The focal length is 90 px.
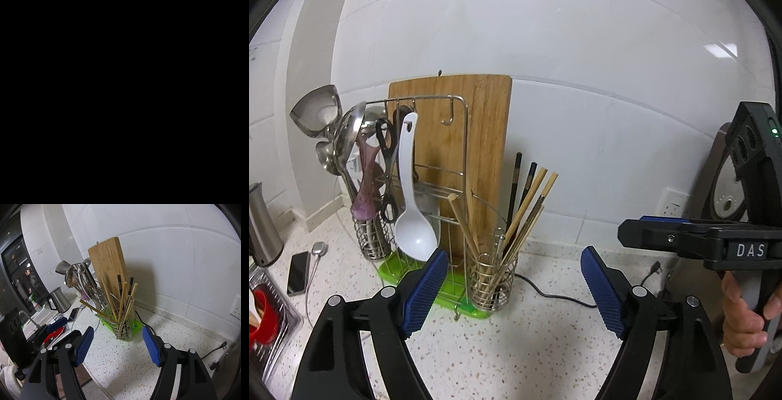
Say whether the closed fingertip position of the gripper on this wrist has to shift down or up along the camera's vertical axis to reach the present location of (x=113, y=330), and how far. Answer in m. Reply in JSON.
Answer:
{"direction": "down", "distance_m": 0.062}

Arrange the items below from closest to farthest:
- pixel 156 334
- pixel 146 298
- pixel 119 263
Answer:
pixel 119 263
pixel 156 334
pixel 146 298

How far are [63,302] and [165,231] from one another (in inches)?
38.13

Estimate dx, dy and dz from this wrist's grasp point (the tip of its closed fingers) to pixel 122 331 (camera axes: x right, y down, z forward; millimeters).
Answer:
(13, 60, 202)

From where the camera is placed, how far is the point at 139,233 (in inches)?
10.82

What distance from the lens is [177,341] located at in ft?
1.108

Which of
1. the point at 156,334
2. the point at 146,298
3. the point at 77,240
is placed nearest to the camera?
the point at 156,334

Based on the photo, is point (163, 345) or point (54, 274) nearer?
point (163, 345)

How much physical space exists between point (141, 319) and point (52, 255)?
1.011 metres

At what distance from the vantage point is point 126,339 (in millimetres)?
352

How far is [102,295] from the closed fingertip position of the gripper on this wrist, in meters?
0.252

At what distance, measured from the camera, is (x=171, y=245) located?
0.229 meters

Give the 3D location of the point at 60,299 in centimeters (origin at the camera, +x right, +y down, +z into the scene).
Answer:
(-57.7, -5.4, 79.6)

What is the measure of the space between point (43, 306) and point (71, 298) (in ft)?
1.248

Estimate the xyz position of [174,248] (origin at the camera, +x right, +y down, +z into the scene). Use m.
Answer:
(0.185, -0.187, 0.229)

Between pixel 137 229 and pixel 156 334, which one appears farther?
pixel 156 334

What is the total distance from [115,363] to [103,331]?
204 millimetres

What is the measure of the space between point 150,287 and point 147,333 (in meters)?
0.367

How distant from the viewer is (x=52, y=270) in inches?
29.06

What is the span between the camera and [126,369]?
1.053ft

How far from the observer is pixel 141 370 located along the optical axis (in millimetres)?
300

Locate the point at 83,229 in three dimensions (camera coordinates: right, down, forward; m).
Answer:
(-0.252, -0.537, 0.465)

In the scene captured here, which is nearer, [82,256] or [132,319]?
[132,319]

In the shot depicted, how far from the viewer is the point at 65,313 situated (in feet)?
2.664

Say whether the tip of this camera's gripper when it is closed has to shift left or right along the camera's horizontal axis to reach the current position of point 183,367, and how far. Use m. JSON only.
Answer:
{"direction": "right", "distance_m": 0.062}

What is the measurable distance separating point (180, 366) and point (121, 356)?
0.265 metres

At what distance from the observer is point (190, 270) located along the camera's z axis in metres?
0.232
